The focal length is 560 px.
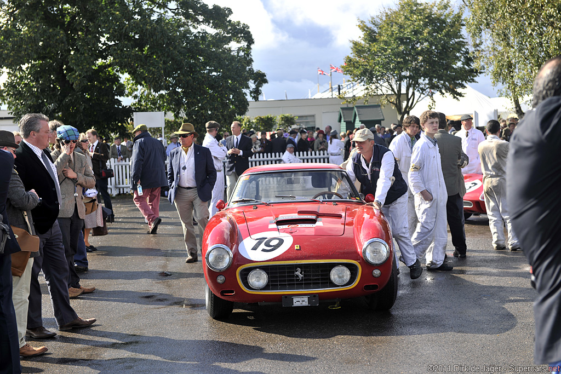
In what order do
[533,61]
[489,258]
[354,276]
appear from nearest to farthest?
[354,276]
[489,258]
[533,61]

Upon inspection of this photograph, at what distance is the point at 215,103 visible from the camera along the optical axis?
2373cm

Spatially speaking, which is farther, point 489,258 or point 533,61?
point 533,61

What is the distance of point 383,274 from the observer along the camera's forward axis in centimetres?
514

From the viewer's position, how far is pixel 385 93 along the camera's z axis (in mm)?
43906

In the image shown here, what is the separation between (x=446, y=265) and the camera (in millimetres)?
7383

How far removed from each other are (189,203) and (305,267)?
4032mm

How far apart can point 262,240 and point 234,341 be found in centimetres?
97

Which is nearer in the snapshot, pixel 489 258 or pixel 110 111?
pixel 489 258

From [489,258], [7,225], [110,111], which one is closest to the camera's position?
[7,225]

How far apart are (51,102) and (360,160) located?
63.1 ft

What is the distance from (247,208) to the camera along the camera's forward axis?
6266mm

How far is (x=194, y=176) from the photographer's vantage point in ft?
28.3

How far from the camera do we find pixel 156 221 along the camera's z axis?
11.3m

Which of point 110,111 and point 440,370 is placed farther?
point 110,111

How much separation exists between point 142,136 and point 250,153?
2573 mm

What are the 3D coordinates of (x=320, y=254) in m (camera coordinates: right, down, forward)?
(0.36, 0.61, 5.06)

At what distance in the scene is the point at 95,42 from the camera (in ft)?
69.9

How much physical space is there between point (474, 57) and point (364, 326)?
24032mm

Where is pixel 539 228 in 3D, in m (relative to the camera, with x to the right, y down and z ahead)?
(1.05, 0.17, 2.26)

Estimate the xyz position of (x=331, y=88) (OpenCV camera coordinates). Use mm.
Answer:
(6011, -11632, 66188)

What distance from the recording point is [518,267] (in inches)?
291

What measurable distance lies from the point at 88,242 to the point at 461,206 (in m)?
6.34
